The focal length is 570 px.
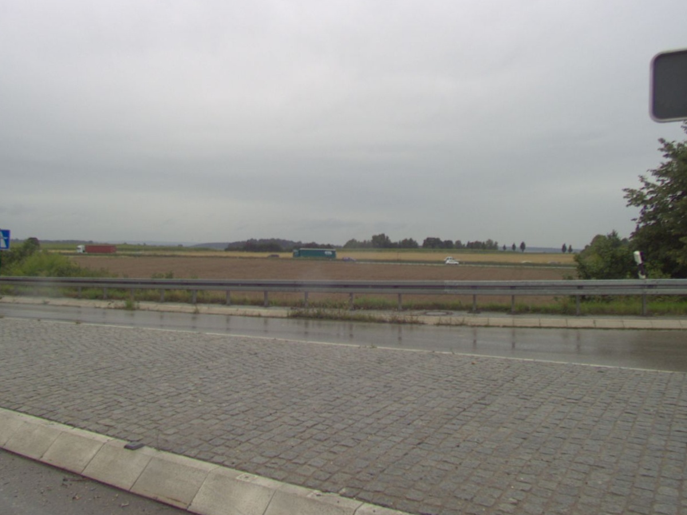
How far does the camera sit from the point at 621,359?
12.1m

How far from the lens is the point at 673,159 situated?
16050mm

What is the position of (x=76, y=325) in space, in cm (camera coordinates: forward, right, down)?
(1019, -490, 123)

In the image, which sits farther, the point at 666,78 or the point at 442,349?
the point at 442,349

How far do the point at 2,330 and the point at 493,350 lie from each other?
31.8ft

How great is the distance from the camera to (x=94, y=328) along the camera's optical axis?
965 centimetres

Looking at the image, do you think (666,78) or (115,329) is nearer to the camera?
(666,78)

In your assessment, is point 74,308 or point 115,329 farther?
point 74,308

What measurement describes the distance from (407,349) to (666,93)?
10.00m

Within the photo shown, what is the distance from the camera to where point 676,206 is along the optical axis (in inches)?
662

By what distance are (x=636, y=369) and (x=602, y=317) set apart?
125 centimetres

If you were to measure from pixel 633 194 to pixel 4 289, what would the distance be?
23028mm

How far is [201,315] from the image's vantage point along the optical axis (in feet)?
49.4

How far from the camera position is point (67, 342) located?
26.9ft

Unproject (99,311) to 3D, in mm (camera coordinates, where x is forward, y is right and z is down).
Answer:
(17091, -7485, 1608)

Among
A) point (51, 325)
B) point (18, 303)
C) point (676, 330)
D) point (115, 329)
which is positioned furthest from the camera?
point (18, 303)

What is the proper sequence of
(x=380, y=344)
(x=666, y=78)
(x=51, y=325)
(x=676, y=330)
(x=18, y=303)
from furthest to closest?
(x=18, y=303)
(x=380, y=344)
(x=676, y=330)
(x=51, y=325)
(x=666, y=78)

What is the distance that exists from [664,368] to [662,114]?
9500mm

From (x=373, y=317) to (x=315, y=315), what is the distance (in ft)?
4.95

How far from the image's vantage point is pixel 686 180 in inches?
650

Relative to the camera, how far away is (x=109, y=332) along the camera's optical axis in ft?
30.2

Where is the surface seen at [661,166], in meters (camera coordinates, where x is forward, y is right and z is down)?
(18.50, 9.89, -2.79)

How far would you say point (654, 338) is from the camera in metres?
10.6
